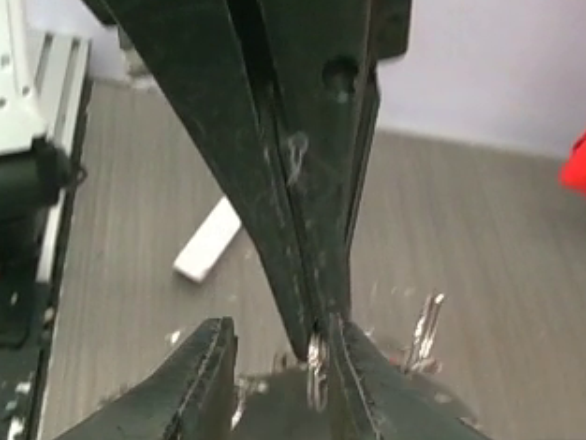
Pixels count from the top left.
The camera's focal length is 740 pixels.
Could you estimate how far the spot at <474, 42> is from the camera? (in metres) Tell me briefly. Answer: The spot at <474, 42> lies at roughly 0.875 metres from the camera.
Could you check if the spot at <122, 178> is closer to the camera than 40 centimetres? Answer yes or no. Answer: no
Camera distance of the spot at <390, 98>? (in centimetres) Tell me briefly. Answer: The distance between the lens and the spot at <390, 98> is 93.0 centimetres.
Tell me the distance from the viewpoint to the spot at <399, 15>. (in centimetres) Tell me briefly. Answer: In camera coordinates, the spot at <399, 15> has a depth of 18.4 centimetres.
